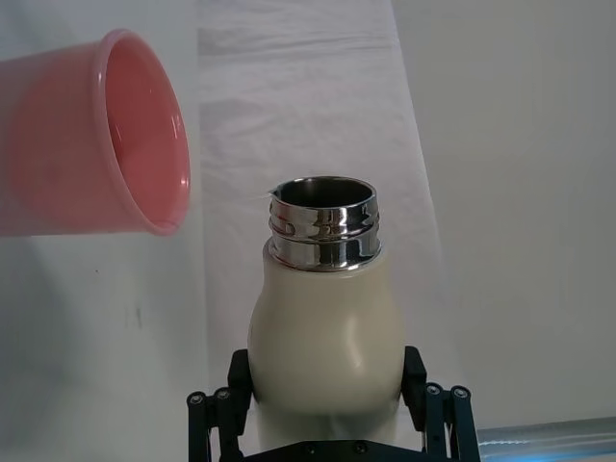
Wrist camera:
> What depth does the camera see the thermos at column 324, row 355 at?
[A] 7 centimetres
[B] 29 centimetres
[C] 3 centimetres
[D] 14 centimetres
[D] 14 centimetres
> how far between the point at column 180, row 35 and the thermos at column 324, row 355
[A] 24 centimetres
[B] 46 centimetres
[B] 46 centimetres
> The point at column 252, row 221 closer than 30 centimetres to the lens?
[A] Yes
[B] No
[B] No
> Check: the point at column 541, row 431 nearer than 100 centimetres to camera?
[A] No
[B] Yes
[B] Yes
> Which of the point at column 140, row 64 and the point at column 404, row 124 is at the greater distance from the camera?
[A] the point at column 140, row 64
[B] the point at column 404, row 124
[B] the point at column 404, row 124
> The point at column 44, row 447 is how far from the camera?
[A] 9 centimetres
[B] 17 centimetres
[B] 17 centimetres
